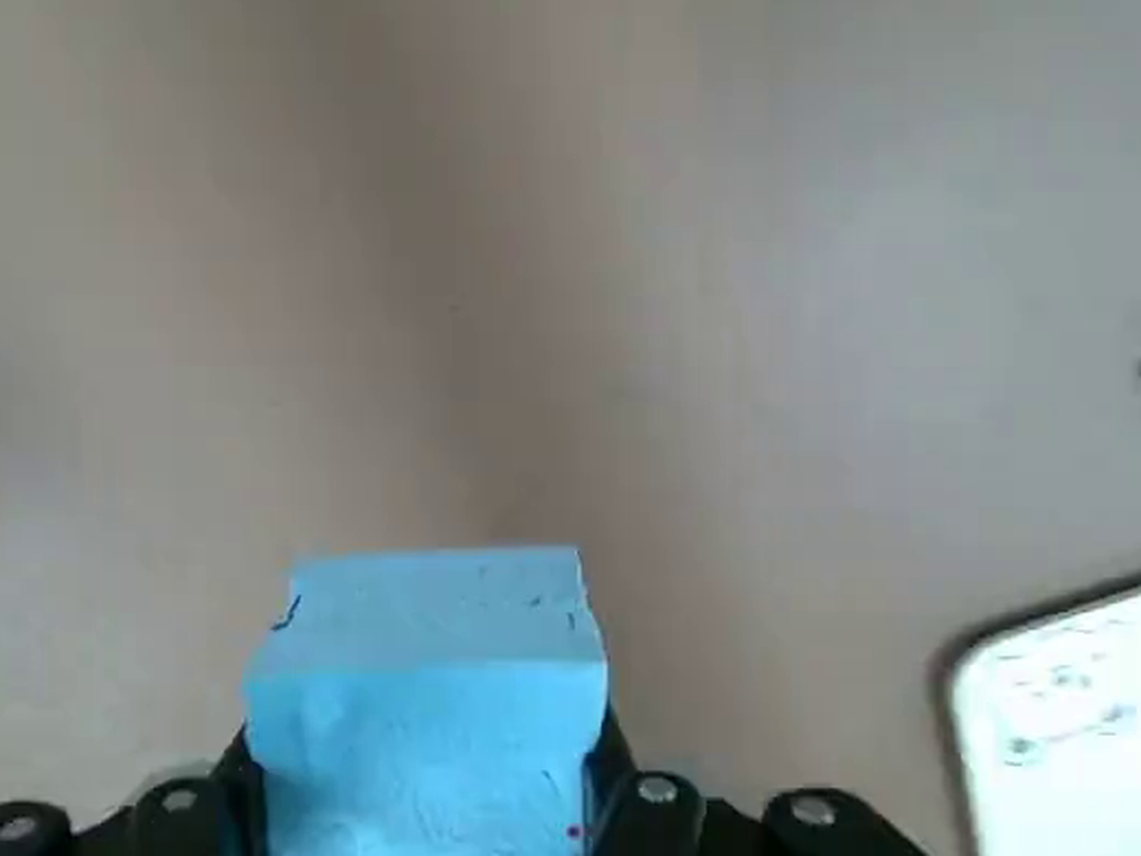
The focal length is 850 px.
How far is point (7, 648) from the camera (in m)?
0.452
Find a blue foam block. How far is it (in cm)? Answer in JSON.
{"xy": [426, 688], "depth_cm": 12.3}
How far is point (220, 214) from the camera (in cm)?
40.8
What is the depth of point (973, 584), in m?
0.497
